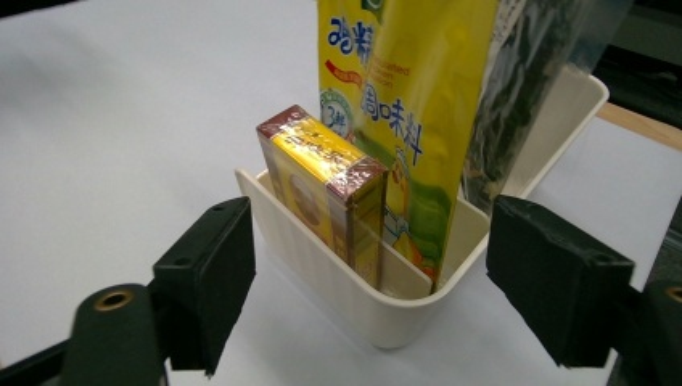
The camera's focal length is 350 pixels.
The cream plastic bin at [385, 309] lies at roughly 14.8 centimetres from the camera.
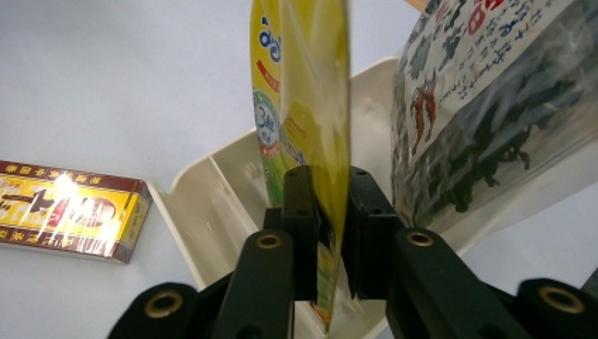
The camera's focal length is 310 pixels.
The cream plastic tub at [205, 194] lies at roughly 22.5 centimetres from the camera.
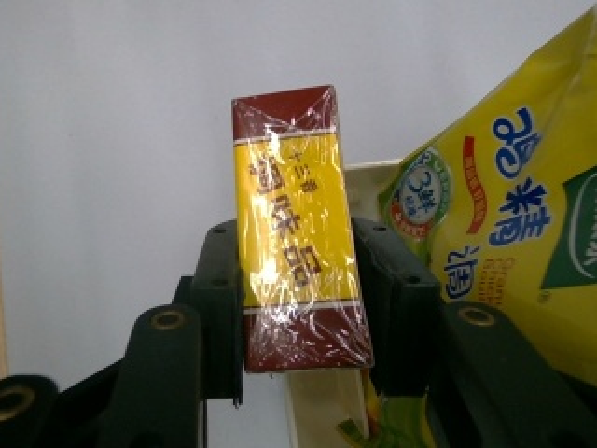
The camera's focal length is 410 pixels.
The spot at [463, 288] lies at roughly 13.8 centimetres from the camera.
